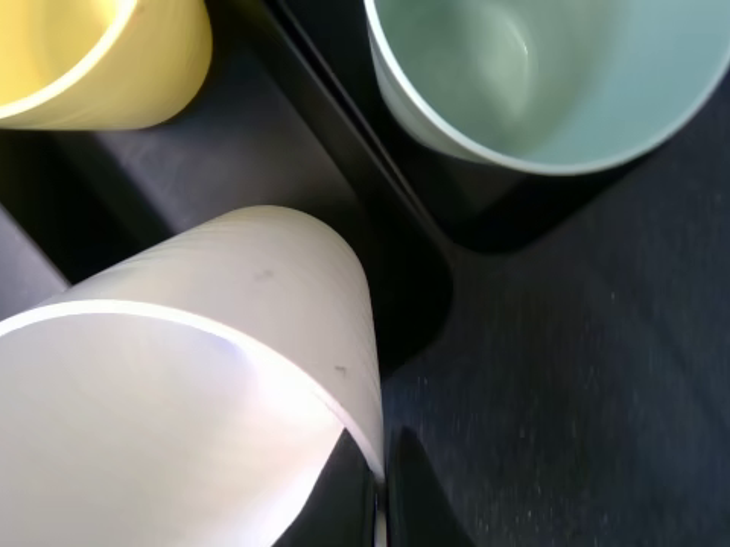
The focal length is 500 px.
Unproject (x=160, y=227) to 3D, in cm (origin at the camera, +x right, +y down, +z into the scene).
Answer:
(-6.9, -1.6, 17.1)

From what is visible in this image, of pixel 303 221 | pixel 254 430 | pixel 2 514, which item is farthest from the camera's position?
pixel 303 221

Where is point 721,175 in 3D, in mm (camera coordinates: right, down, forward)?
(130, -36, 177)

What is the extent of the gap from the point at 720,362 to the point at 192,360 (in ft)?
0.632

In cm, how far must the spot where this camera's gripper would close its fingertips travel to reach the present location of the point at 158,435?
5.6

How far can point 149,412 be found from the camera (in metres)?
0.120

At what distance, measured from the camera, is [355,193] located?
6.84 inches

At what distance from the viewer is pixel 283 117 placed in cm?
16.9

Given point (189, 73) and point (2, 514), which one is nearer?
point (2, 514)

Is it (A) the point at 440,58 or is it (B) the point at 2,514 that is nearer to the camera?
(B) the point at 2,514

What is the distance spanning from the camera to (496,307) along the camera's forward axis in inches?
7.17

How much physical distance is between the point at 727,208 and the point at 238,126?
17.8 cm

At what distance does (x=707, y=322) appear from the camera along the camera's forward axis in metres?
0.186

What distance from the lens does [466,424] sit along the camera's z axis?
18.7 centimetres

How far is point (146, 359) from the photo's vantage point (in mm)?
124

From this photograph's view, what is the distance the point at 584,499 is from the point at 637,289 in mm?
86

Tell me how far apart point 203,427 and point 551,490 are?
14.0 centimetres

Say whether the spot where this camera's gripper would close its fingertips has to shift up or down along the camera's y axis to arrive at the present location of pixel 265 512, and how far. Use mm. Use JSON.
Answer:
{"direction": "down", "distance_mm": 20}

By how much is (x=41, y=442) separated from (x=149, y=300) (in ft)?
0.169

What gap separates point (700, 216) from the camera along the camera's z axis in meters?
0.179

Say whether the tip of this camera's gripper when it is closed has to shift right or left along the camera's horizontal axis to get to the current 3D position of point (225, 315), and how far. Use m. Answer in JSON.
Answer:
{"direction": "left", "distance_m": 0.022}

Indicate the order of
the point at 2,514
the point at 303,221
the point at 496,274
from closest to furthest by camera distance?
the point at 2,514, the point at 303,221, the point at 496,274

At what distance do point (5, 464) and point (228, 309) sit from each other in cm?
5.4

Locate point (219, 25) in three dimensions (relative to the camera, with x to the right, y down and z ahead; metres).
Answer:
(-0.048, -0.082, 0.165)

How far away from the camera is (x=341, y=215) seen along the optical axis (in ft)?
0.573

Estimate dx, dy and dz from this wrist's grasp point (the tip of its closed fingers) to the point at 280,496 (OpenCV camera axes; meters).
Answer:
(-0.023, 0.018, 0.022)
